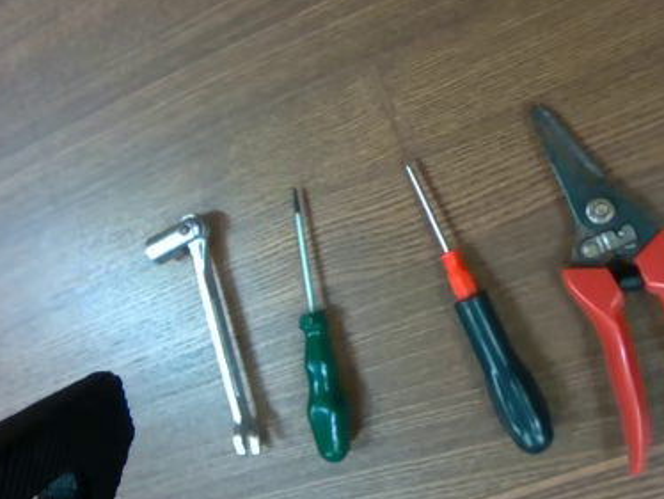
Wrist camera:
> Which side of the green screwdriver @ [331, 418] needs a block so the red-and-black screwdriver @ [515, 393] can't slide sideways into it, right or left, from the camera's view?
right
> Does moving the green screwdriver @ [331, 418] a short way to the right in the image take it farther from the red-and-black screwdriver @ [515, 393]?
no
